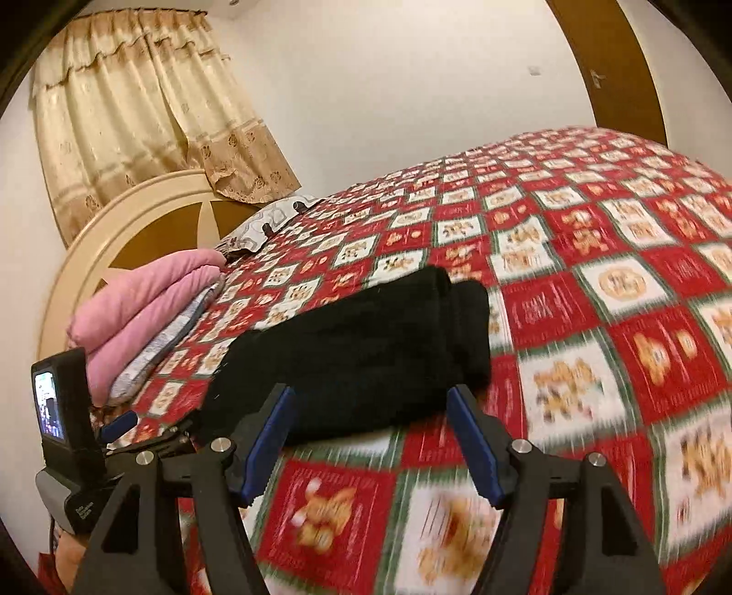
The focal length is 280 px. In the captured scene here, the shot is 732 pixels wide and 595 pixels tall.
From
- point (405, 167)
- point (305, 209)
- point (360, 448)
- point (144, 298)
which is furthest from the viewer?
point (405, 167)

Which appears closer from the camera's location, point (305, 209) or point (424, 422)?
point (424, 422)

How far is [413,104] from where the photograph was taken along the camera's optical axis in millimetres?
1633

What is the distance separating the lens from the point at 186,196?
101.5 cm

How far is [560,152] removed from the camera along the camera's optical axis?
59.1 centimetres

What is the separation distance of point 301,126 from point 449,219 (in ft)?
6.76

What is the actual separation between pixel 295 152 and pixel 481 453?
2360 mm

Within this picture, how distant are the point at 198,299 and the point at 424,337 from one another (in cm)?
71.0

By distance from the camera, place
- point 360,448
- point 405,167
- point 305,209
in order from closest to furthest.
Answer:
point 360,448
point 305,209
point 405,167

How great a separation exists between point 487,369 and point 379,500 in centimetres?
11.1

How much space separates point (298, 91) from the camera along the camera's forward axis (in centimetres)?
168.3

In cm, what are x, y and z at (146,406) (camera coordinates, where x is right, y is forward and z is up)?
(-42.8, 39.4, -17.6)

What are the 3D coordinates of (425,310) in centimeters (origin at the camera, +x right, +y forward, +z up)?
(4.3, 21.1, 0.4)

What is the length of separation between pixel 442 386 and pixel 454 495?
71 mm

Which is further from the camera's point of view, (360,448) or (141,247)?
(141,247)

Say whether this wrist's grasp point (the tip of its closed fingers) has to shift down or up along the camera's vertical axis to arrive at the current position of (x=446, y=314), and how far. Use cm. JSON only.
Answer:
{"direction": "up", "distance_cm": 3.7}

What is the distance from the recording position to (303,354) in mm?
256

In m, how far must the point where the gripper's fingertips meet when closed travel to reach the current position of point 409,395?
0.06

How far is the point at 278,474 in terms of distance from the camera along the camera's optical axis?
0.20 meters

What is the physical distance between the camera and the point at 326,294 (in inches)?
17.09

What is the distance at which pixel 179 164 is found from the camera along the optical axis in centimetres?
99.7

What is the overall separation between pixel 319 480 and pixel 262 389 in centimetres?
10.3

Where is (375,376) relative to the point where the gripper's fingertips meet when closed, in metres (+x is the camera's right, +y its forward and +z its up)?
(0.004, 0.074, -0.008)

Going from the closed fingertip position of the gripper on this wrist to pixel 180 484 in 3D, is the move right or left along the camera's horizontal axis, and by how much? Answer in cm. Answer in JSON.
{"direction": "left", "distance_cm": 5.9}

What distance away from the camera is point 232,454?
0.07m

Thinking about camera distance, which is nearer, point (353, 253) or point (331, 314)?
point (331, 314)

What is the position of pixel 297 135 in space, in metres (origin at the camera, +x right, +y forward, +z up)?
(-0.588, 1.930, 1.477)
